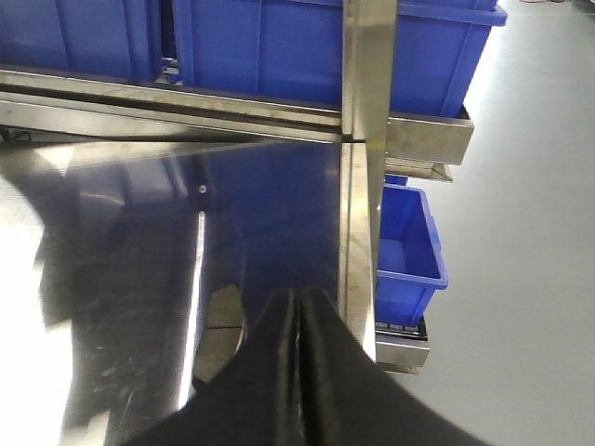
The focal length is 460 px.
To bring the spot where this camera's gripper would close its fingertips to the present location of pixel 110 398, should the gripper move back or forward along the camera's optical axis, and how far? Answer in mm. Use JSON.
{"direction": "forward", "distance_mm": 231}

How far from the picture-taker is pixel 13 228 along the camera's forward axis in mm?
524

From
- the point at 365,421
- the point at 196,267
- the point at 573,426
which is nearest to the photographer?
the point at 365,421

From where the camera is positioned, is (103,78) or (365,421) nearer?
(365,421)

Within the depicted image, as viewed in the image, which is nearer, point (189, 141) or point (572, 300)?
point (189, 141)

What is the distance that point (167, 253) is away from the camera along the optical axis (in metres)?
0.480

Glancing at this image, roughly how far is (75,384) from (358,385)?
14.11 inches

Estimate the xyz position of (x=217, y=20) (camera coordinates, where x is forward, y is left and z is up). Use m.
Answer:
(0.664, 0.115, 0.271)

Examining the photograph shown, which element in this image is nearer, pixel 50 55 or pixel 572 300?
pixel 50 55

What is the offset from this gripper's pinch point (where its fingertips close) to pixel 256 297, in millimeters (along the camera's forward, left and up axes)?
(305, 38, -53)

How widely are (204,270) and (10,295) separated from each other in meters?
0.183

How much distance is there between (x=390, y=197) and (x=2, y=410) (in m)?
1.126

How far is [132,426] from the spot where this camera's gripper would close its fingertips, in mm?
275

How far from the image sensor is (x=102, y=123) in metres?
0.680

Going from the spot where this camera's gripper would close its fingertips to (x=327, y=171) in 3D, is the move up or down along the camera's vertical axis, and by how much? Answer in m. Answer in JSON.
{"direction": "up", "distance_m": 0.078}

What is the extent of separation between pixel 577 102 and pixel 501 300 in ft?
5.386

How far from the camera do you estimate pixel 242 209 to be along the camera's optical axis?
53.8cm

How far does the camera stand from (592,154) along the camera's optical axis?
6.909 ft

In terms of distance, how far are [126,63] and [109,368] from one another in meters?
0.498

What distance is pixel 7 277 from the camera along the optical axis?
1.516ft

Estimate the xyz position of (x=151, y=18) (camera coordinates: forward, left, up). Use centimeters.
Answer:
(68.3, 21.6, 28.3)

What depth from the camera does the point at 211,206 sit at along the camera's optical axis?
0.544 metres

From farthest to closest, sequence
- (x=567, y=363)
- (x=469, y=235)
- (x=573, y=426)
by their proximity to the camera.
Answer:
1. (x=469, y=235)
2. (x=567, y=363)
3. (x=573, y=426)

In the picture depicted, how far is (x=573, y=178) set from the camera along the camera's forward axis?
196.3cm

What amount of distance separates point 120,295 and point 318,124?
0.387 metres

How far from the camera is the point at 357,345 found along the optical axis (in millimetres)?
87

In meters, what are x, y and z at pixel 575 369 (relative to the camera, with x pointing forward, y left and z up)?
(1.248, -0.753, -0.435)
